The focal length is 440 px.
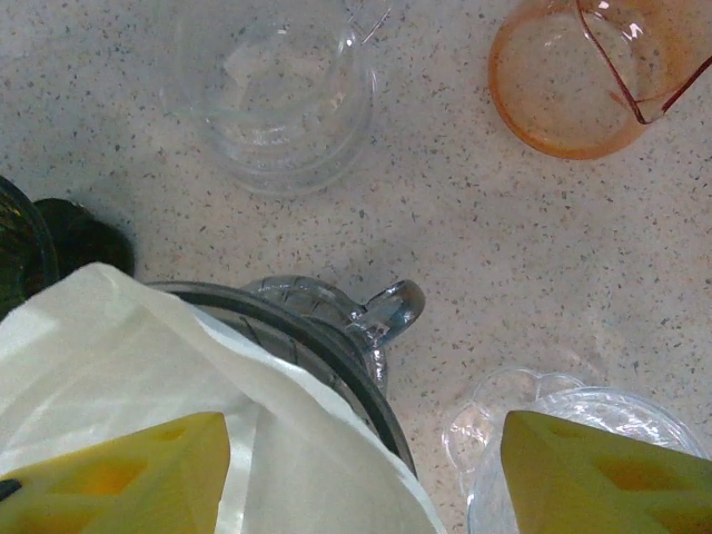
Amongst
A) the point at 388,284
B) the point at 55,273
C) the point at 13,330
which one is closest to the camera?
the point at 13,330

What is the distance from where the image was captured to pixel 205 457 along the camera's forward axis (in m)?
0.082

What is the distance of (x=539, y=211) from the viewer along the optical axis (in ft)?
0.866

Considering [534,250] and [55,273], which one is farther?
[534,250]

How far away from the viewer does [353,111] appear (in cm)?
26.6

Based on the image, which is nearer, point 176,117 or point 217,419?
point 217,419

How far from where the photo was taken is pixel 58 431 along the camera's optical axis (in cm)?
9.6

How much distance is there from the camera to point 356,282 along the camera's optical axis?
0.263 m

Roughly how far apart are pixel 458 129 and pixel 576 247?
102mm

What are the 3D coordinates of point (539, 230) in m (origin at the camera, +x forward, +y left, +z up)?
(0.264, -0.110, 0.025)

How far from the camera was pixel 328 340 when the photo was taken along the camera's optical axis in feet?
0.316

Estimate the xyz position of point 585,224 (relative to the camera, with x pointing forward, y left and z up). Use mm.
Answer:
(264, -139, 29)

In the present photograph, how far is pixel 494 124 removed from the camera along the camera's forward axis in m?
0.266

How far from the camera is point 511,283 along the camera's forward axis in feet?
0.863

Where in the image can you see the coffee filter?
(134,356)

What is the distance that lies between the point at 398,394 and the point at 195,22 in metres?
0.260

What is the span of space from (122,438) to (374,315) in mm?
116

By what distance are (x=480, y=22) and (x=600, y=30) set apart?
0.243 feet
